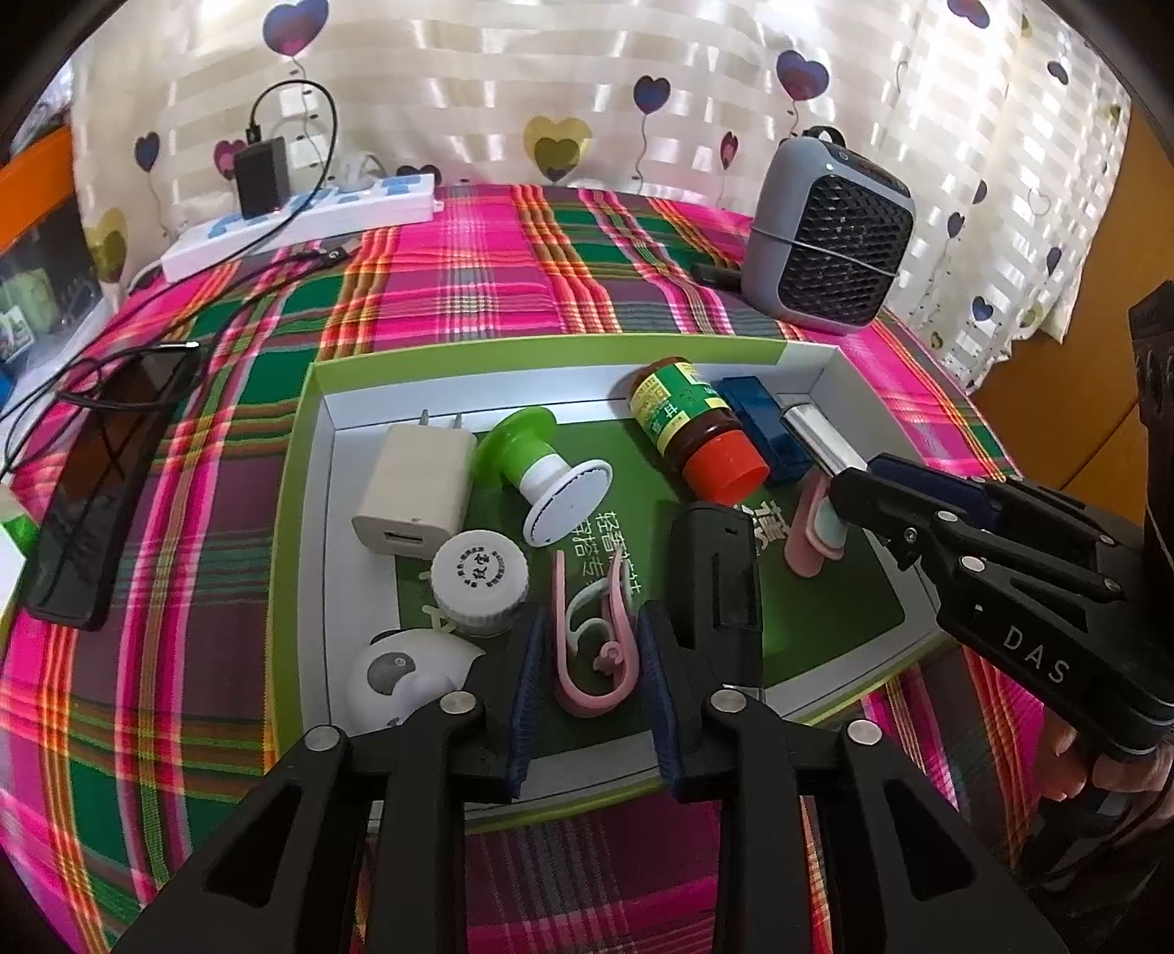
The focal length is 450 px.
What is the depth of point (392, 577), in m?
0.131
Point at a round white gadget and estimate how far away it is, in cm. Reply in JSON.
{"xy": [400, 676], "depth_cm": 9.5}
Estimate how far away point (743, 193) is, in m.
0.421
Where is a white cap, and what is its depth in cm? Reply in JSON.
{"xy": [479, 580], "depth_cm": 11.6}
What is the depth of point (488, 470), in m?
0.140
